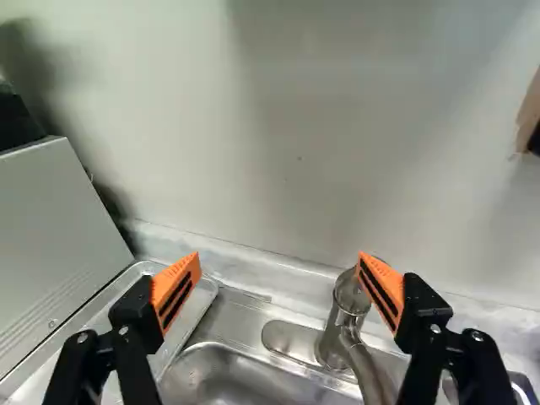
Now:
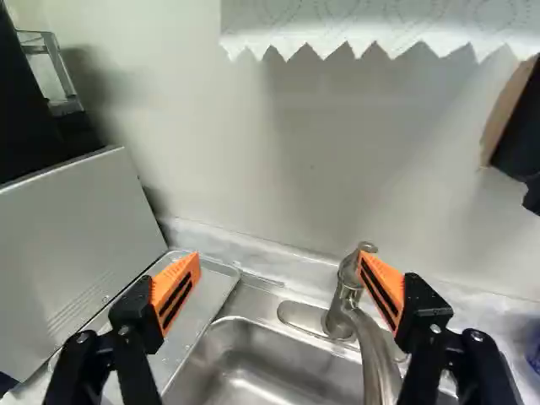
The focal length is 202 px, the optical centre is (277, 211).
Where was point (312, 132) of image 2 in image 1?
[298, 113]
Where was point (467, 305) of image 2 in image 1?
[485, 322]
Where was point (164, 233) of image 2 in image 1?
[127, 240]
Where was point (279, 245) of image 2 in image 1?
[264, 253]
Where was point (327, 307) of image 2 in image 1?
[322, 328]
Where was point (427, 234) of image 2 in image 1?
[442, 239]
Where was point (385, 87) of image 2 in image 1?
[393, 46]
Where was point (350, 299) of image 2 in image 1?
[349, 328]
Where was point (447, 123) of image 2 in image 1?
[475, 95]
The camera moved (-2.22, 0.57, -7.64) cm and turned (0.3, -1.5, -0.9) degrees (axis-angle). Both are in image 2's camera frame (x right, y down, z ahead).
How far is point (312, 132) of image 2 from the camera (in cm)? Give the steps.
Match in image 1: (298, 113)
Lens distortion: small
Without the rotation = (298, 113) rotated by (-0.3, 1.5, 0.9) degrees = (305, 114)
Parallax in y = 114 - 132 = -18 px
Pixels from centre = 114 - 211 = -97 px
Depth = (focal length * move down - pixels from centre * move ahead) / parallax = (202 * 0.57 - (-97) * (-7.64)) / (-18) = (115.14 - 741.08) / (-18) = -625.94 / (-18) = 34.8 cm
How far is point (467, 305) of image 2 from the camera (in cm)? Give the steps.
Match in image 1: (485, 322)
Lens distortion: too large to triangulate
Depth by eye ≈ 38.0 cm
